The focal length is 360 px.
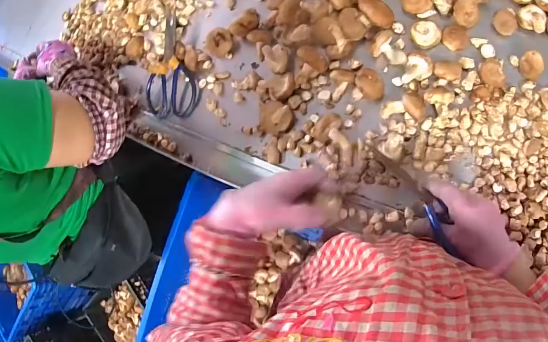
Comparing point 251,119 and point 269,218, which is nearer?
point 269,218

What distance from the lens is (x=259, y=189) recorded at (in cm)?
38.5

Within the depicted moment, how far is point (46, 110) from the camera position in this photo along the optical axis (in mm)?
365

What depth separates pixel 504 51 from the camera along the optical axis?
0.444 meters

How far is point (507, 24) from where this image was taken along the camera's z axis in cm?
41.6

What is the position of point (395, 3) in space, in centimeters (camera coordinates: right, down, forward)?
(19.7, -27.4, 51.0)

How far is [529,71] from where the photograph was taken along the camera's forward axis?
412 millimetres

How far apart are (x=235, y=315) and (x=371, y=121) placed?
336 millimetres

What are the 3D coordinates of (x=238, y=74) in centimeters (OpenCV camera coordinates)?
(-6.1, -16.1, 58.1)

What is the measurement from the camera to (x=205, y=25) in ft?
2.035

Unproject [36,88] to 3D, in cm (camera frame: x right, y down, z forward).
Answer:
(-30.3, -9.4, 36.5)

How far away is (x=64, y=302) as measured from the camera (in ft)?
4.006

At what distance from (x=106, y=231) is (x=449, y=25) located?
63.8 centimetres

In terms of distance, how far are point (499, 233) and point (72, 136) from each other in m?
0.534

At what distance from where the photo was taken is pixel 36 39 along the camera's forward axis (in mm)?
771

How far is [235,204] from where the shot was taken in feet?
1.261

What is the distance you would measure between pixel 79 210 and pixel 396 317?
1.665 ft

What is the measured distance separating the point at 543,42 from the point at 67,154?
0.732m

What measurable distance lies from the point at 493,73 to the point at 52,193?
670mm
